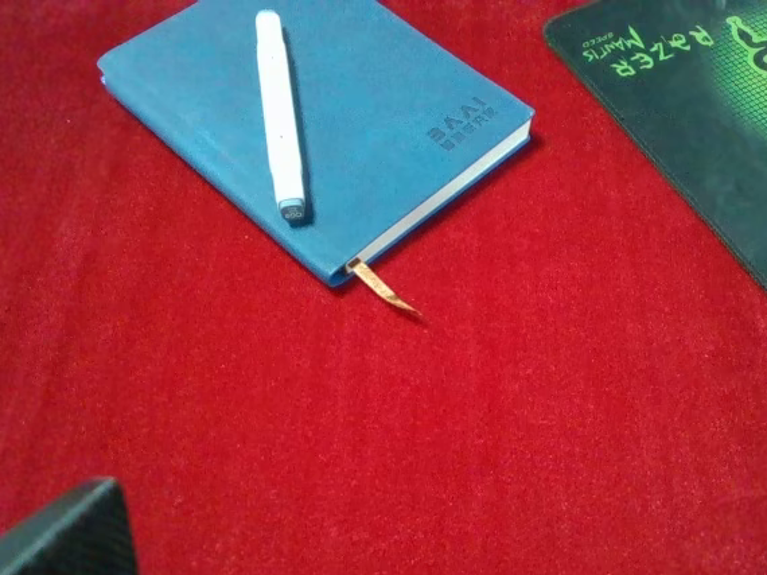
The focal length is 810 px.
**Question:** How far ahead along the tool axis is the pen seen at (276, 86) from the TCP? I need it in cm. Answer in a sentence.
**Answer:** Only counting the approach direction, the pen seen at (276, 86) is forward of the fingertip plane by 36.8 centimeters.

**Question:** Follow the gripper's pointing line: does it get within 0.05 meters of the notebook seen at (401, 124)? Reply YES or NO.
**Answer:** YES

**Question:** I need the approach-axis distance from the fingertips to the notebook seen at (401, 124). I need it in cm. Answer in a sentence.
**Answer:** The remaining forward travel before the fingers are even with the notebook seen at (401, 124) is 35.6 centimeters.

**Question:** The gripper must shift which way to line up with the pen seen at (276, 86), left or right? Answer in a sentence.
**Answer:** The pen seen at (276, 86) lies to the gripper's left.

